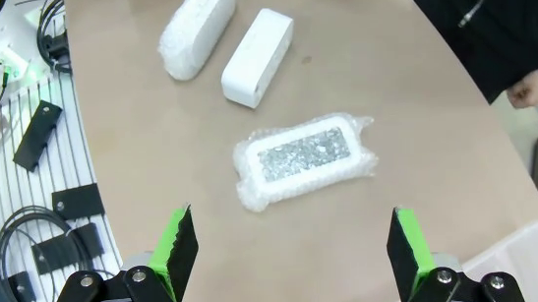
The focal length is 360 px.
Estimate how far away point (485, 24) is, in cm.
57.9
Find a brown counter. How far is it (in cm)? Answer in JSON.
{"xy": [400, 67], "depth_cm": 53.7}
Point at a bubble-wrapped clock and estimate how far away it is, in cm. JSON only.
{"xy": [304, 155], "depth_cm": 42.5}
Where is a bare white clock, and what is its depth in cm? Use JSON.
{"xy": [258, 58], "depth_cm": 45.9}
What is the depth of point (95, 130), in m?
0.49
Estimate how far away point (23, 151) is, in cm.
61.2
